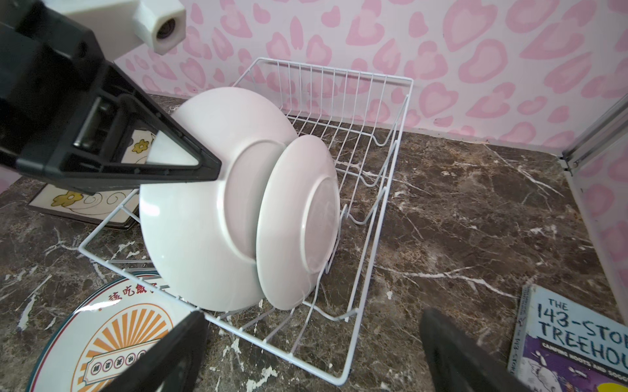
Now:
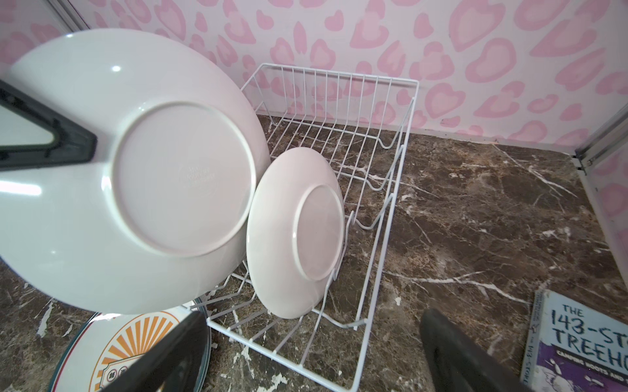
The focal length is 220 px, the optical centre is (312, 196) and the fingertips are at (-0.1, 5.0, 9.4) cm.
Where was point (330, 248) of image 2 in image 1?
[327, 241]
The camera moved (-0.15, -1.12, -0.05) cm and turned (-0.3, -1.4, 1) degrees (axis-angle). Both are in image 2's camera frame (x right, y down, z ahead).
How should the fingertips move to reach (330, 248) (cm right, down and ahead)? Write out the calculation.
Same point in image 1: (327, 241)
Lens distortion: small
Corrected for the turn = (327, 241) rotated by (0.3, 1.4, -1) degrees = (333, 240)
Shift in y = 240 − 248 = -8 px, too small to triangulate
Depth by eye ≈ 26.0 cm
Right of the camera ≈ 2.2 cm
Down from the camera ≈ 5.8 cm
From the fingertips = (right, down, depth) − fingertips = (2.2, 5.8, 26.0) − (-0.1, 5.0, 9.4) = (2.3, 0.8, 16.6) cm
Between the fingers? no
